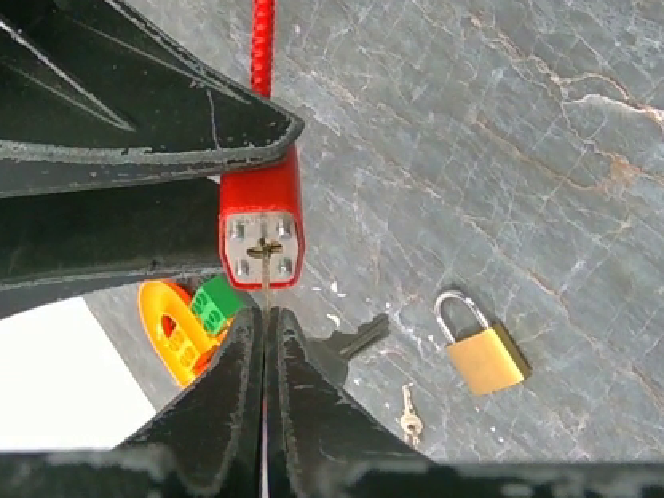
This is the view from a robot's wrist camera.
### how far away is the spot at pixel 19,216 from the camera in this shot
(in inches)
7.0 inches

### Give the 3D distance separating the spot at pixel 276,415 and the spot at pixel 205,193. (in inches)
4.3 inches

### Distance of the spot at pixel 251,334 from the lens? (in inches)
4.8 inches

### Pick the farther one: the spot at pixel 276,415 or the spot at pixel 575,26.
the spot at pixel 575,26

### Could you tell me how far apart the spot at pixel 299,375 and the spot at pixel 251,334 really are? (in inches)
0.9 inches

### How far away from the viewer does the spot at pixel 447,184 sit? (in inches)
13.7 inches

### The spot at pixel 205,193 or the spot at pixel 299,375: which one is farther away from the camera?
the spot at pixel 205,193

